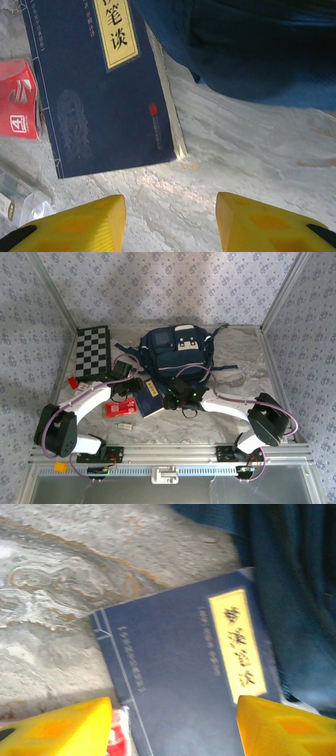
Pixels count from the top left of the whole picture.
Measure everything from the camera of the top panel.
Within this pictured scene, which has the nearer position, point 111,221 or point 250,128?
point 111,221

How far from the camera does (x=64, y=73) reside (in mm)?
177

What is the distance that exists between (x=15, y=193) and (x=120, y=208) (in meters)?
0.188

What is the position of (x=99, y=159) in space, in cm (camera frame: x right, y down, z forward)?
(-5.6, 2.7, 16.4)

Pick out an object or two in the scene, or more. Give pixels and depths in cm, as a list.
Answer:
- pencil case (18, 100): 20.9 cm
- translucent stick (15, 199): 20.7 cm

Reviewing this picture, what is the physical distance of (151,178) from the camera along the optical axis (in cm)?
16.3

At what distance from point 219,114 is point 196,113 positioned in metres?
0.016

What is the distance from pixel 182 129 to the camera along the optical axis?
0.495 feet

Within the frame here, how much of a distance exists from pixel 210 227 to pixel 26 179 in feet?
0.666

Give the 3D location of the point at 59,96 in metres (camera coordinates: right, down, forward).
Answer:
(-0.098, -0.026, 0.182)

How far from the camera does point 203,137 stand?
0.145 meters

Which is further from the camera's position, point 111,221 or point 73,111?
point 73,111

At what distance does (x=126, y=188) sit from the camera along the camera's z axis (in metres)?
0.173

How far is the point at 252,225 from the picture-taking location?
64 millimetres

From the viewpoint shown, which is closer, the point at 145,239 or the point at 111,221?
the point at 111,221

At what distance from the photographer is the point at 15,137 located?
8.75 inches

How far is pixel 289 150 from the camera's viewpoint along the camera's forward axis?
0.125 meters

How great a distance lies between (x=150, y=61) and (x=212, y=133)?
0.065 m
